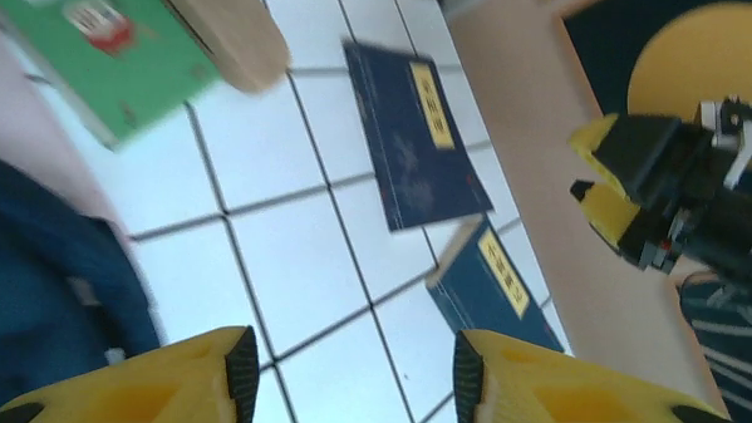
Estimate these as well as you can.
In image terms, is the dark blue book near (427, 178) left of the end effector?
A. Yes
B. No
B. No
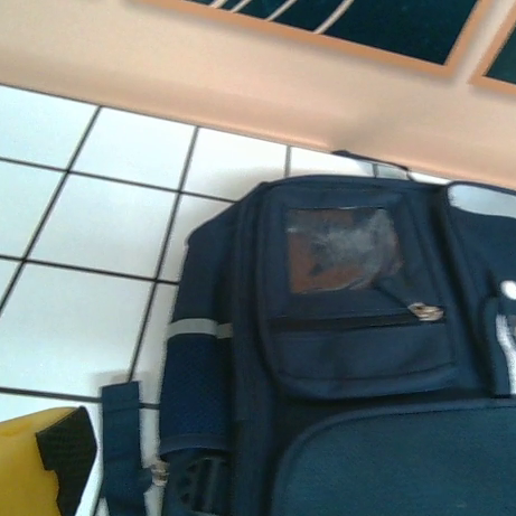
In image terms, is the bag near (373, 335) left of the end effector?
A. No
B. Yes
A. No
